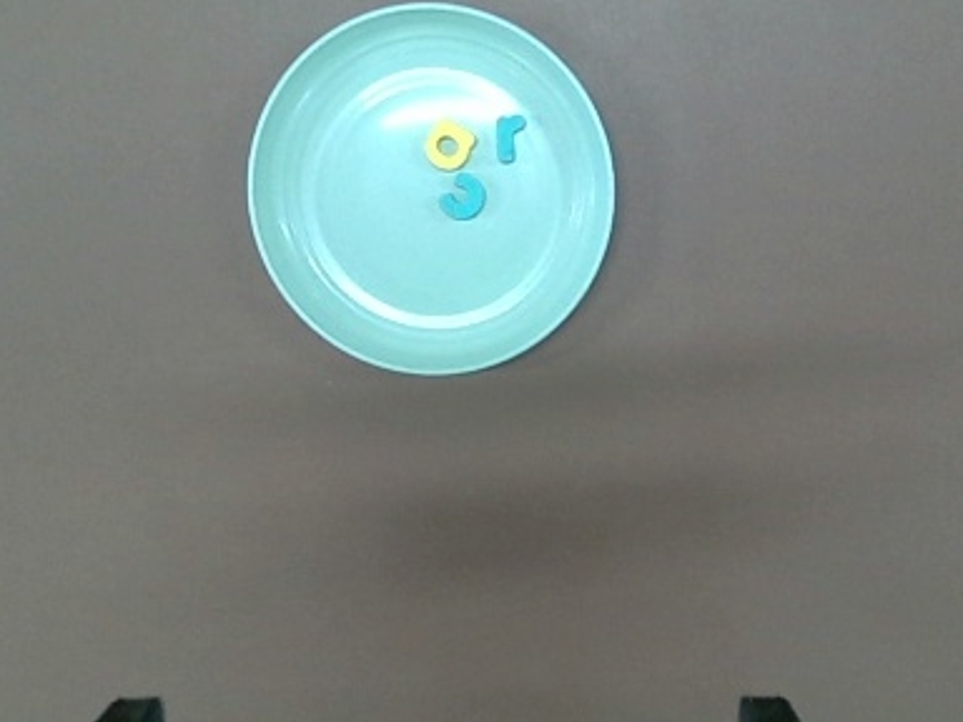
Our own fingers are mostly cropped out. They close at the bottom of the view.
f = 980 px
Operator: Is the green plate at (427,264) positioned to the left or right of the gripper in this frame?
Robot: left
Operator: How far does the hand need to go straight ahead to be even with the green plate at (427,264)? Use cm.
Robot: 38.7
